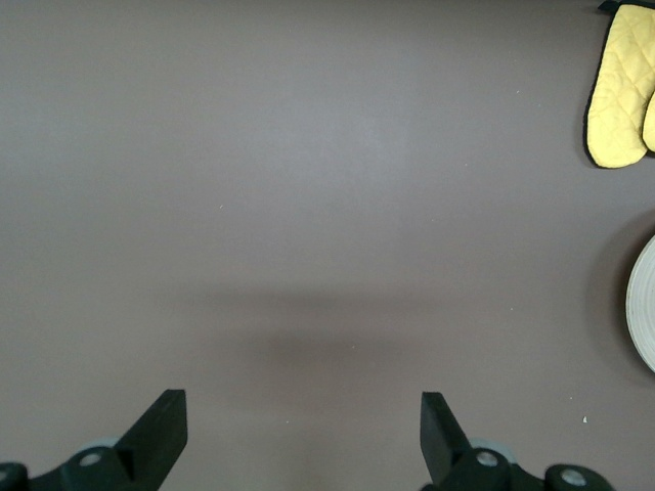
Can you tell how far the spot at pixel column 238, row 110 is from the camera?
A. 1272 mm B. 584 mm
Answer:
B
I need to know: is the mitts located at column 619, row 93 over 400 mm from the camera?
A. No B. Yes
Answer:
B
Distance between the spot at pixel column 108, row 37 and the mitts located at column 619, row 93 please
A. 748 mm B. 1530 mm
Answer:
A
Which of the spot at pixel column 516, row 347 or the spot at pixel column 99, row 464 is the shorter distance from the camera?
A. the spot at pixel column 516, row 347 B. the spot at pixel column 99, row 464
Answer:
B
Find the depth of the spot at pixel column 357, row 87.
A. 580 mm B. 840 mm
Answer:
A
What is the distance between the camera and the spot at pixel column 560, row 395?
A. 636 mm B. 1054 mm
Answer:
A
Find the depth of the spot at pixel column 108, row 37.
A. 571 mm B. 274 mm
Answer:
A
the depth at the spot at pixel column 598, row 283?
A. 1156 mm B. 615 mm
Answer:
B
